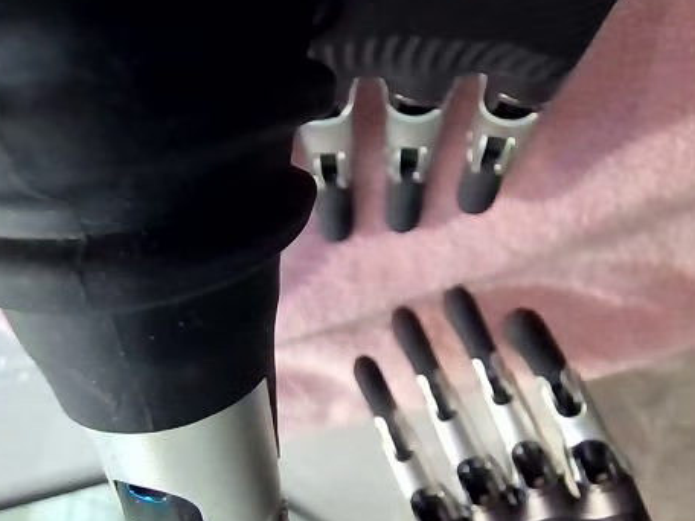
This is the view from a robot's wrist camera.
What distance separates the spot at (32, 17) from the camera?
A. 26 mm
B. 16 mm
C. 41 mm
D. 66 mm
Answer: C.
How far is the spot at (182, 386) from where the picture was taken?
A. 49 mm
B. 73 mm
Answer: B.
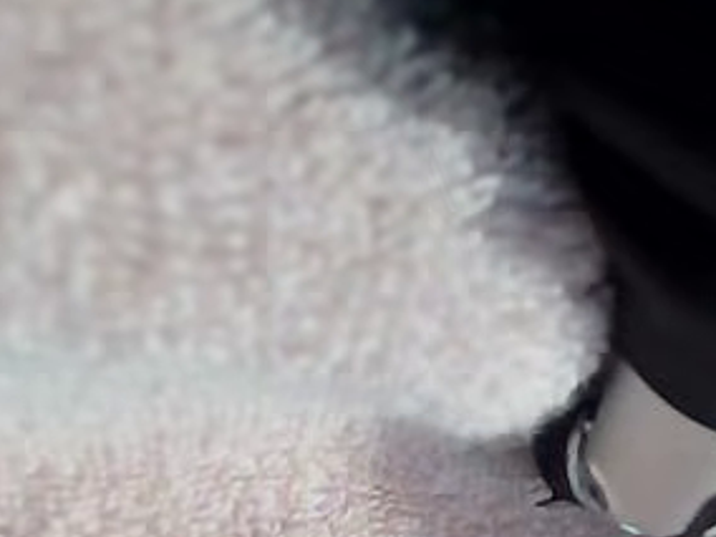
What distance separates the spot at (361, 36) from the camera?
A. 70 mm
B. 33 mm
Answer: A.
How far is the spot at (298, 288) from where the picture was taken?
A. 131 mm
B. 83 mm
Answer: B.
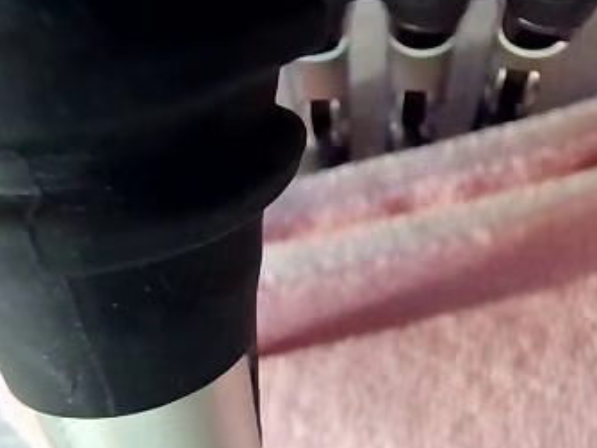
What distance separates the spot at (102, 181) from the camera?
A. 57 mm
B. 107 mm
Answer: A.
How far is the spot at (123, 334) from where the picture was taken?
A. 67 mm
B. 117 mm
Answer: A.
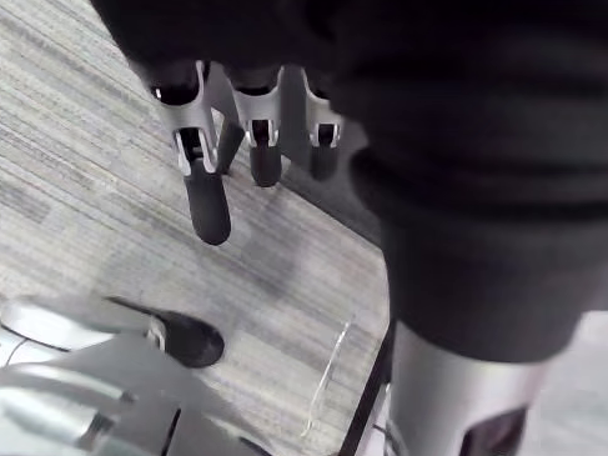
What distance separates the spot at (325, 36) from the camera?
A. 100 mm
B. 22 mm
C. 60 mm
D. 36 mm
Answer: C.
How far is the spot at (579, 455) from where the picture was taken?
A. 147 mm
B. 351 mm
C. 227 mm
D. 95 mm
Answer: B.
